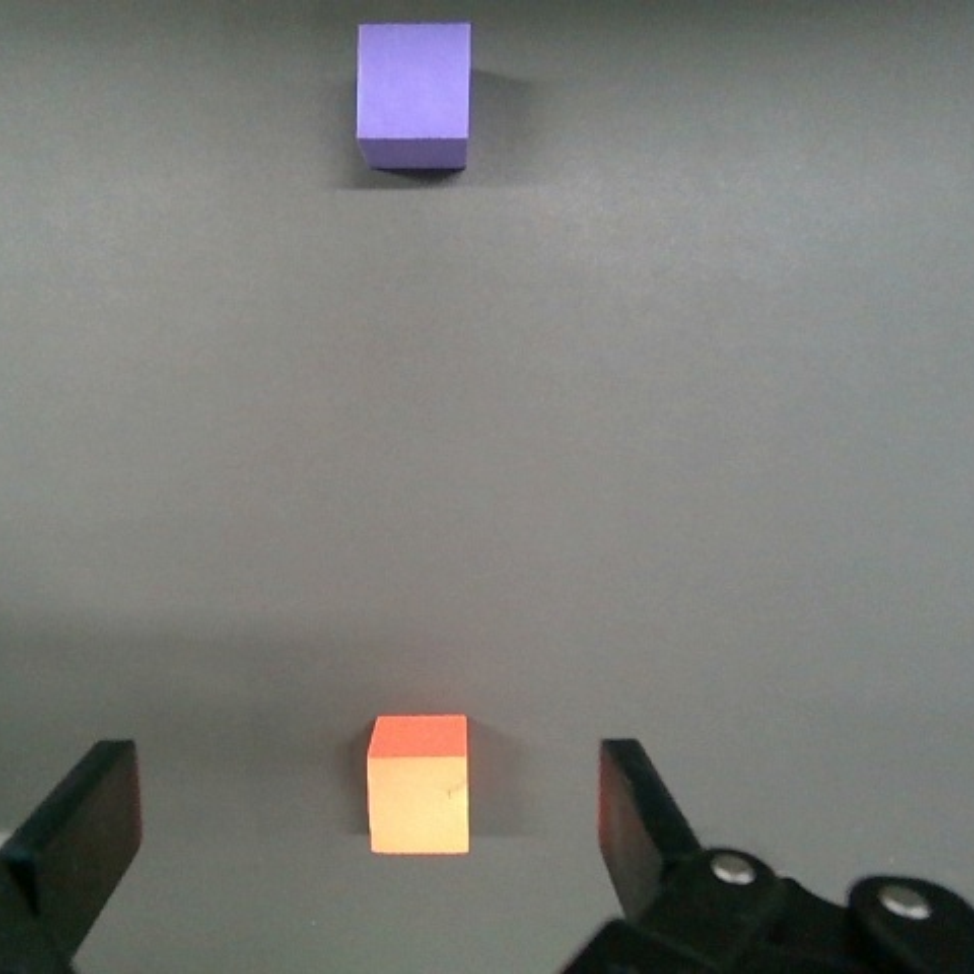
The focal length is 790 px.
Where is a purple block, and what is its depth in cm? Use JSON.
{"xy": [414, 96], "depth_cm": 42.1}
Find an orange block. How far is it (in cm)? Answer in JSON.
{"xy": [421, 784], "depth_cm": 47.3}
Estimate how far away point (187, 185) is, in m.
0.494
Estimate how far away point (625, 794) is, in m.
0.128
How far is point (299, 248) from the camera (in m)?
0.494
